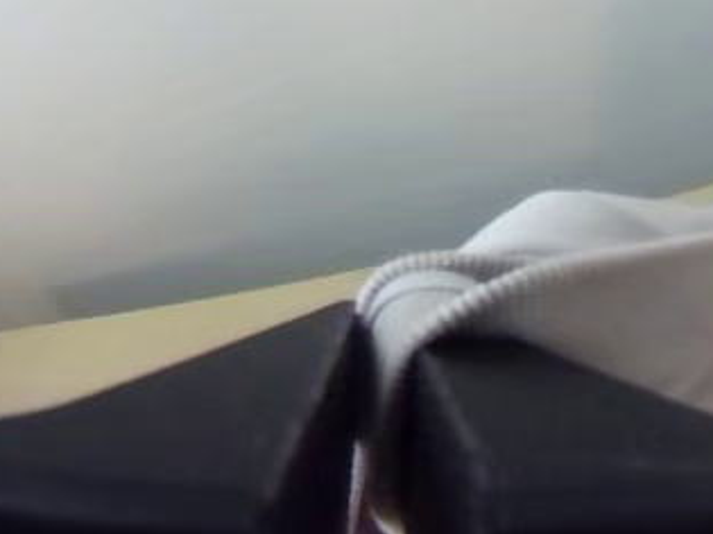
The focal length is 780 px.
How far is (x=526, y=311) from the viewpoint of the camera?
0.296 ft

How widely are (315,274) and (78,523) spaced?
832 millimetres

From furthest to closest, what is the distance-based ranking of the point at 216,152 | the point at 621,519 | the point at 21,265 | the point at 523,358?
1. the point at 21,265
2. the point at 216,152
3. the point at 523,358
4. the point at 621,519

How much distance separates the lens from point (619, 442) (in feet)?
0.169

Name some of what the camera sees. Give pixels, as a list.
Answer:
- ribbed band (419, 286)

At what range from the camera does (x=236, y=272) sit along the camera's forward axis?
2.966ft

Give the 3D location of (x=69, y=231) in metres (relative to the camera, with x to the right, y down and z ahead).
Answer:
(-0.353, -0.033, 0.915)

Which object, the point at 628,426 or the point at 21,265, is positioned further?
the point at 21,265

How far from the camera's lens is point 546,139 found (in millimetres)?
625

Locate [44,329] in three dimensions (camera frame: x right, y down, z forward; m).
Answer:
(-0.358, 0.083, 0.850)

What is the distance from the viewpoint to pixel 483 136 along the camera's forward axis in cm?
63.6

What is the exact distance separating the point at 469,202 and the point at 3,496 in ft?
2.262

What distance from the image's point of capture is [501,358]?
0.251 ft

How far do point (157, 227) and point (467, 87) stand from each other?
0.419 m

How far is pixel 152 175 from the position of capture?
30.47 inches

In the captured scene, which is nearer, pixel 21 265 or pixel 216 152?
pixel 216 152

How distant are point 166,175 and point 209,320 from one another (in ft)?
0.568

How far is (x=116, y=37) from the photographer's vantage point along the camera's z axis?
61.4 cm
